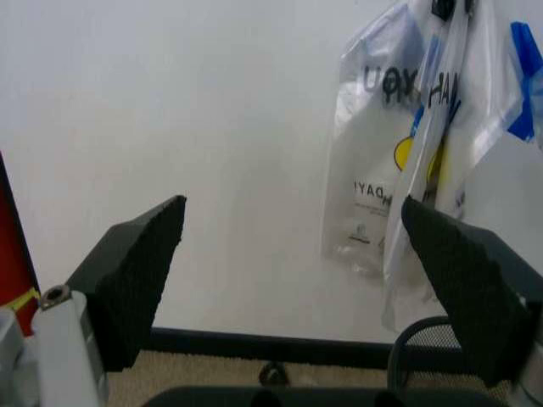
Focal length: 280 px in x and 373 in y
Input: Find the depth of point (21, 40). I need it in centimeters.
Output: It's roughly 47 cm from the lens.
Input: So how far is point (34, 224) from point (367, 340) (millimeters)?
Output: Somewhere around 730 mm.
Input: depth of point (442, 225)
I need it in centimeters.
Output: It's 10 cm away.
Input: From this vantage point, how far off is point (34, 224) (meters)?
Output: It's 0.57 m away.
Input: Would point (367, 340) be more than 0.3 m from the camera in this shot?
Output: yes
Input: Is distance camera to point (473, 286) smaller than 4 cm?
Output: no
